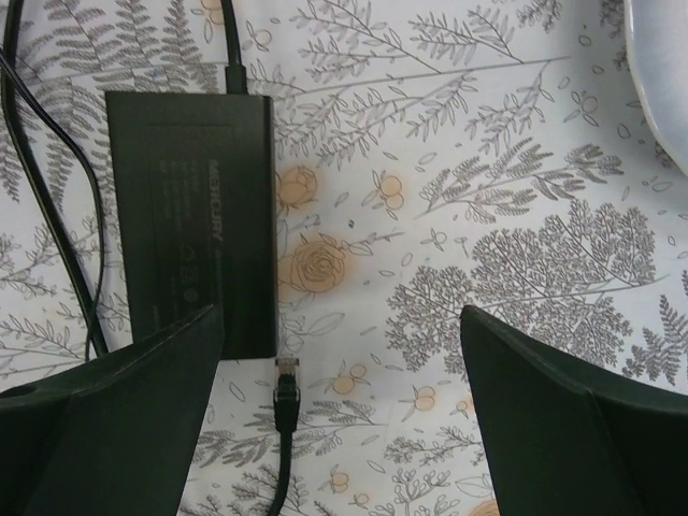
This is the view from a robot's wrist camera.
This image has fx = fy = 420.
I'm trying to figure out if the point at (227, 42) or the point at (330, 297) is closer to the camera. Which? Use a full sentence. Of the point at (227, 42) and the point at (330, 297), the camera is closer to the point at (227, 42).
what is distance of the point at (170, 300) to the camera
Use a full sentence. The depth of the point at (170, 300) is 16.4 centimeters.
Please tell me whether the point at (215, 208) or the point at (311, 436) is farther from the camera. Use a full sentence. Between the point at (215, 208) and the point at (311, 436), the object deeper in the scene is the point at (311, 436).
